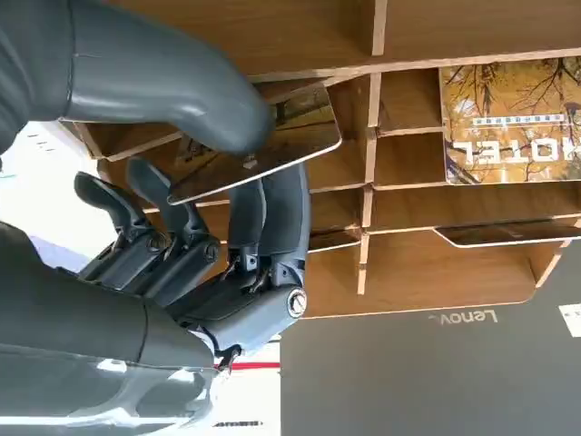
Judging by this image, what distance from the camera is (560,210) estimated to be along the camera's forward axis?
7.36 inches

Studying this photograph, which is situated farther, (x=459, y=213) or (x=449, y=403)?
(x=449, y=403)

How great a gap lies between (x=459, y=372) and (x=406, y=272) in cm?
17.4

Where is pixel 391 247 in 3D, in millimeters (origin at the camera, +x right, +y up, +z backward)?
(61, -18, -242)

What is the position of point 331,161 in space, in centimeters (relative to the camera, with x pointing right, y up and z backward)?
(1.9, 2.6, -18.2)

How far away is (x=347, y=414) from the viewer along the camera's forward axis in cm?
34.9

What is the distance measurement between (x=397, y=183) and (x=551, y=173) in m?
0.056

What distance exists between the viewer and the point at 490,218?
0.187 meters

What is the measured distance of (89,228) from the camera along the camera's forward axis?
0.423 meters

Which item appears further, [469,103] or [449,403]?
[449,403]

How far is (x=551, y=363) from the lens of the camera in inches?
13.29

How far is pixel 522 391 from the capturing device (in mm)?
330

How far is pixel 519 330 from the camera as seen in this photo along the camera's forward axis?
36.0cm

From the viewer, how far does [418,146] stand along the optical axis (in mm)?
182

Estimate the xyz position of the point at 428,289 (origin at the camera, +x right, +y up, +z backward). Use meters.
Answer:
(0.079, -0.041, -0.230)

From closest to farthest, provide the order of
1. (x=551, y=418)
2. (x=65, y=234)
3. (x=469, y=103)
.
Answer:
(x=469, y=103) < (x=551, y=418) < (x=65, y=234)

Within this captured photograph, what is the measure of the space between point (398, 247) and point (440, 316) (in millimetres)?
181

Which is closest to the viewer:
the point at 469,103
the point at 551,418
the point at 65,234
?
the point at 469,103

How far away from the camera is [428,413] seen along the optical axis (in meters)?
0.335

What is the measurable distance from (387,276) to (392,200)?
0.058 m

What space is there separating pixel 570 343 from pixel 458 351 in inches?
3.51

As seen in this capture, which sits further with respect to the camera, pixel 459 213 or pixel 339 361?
pixel 339 361

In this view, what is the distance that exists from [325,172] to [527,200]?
0.098 metres
